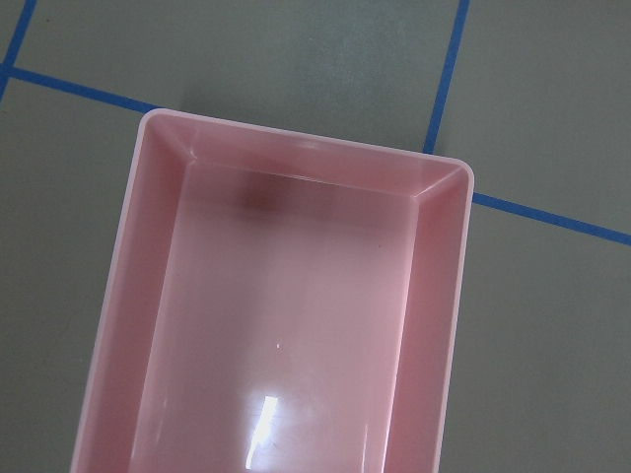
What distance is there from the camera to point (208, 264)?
41.5 centimetres

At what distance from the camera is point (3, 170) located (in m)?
0.415

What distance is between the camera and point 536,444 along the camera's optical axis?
42.1 cm

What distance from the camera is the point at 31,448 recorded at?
0.394 meters

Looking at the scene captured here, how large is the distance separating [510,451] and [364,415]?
14.0cm

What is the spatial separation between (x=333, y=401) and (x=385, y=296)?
0.106m

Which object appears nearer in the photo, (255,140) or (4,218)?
(255,140)

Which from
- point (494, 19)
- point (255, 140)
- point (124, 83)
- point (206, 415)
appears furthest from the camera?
point (494, 19)

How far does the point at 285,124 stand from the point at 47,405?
0.330 meters

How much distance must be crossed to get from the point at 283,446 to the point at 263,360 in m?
0.078

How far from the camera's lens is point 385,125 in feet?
1.444

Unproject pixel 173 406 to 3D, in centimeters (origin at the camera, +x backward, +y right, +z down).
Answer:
(-40.2, -12.7, 15.1)

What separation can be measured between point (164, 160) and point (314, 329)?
196mm

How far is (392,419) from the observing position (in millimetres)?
410

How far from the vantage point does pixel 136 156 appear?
0.324 metres

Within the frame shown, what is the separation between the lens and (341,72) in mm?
443

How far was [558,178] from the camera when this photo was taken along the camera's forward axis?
44.6 centimetres

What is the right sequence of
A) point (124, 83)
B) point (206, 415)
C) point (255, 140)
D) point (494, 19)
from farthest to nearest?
point (494, 19), point (124, 83), point (206, 415), point (255, 140)

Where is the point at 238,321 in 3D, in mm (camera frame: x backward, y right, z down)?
(-412, -71, 78)

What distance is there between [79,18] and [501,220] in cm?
44.7

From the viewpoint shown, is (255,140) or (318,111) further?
(318,111)

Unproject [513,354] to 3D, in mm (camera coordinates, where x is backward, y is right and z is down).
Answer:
(-427, 184, 112)
